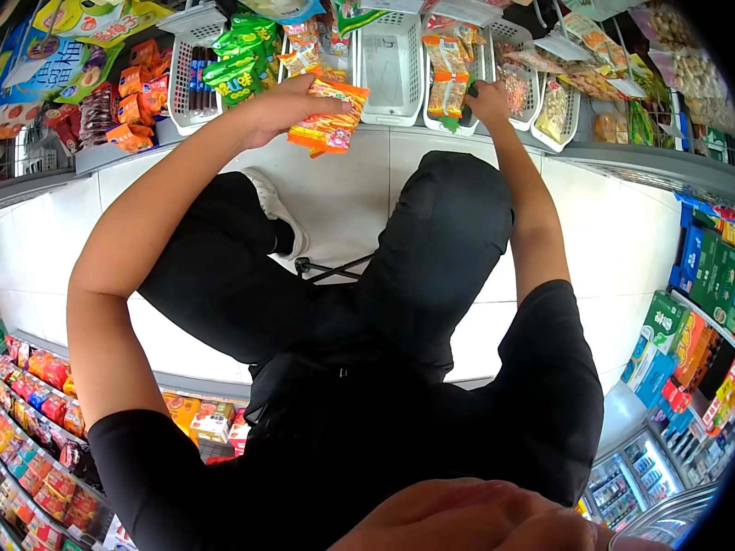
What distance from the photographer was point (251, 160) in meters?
0.652

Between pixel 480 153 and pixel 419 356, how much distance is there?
23.29 inches

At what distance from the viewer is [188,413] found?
739mm

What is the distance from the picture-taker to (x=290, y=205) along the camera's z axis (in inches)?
29.64

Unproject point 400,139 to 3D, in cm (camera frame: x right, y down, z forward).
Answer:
(9.2, -35.2, 67.4)

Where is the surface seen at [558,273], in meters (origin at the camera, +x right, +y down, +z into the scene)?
(0.236, -0.003, 0.289)

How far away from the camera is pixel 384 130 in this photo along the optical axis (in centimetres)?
66.3

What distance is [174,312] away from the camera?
307mm

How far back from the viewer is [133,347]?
189 mm

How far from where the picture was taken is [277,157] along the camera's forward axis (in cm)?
67.0

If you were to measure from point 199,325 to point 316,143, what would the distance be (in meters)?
0.287

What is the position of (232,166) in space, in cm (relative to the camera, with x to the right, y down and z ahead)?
(-34.8, -28.8, 63.7)

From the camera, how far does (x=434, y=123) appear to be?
53.5 centimetres

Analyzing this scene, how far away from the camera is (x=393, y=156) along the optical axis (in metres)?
0.689
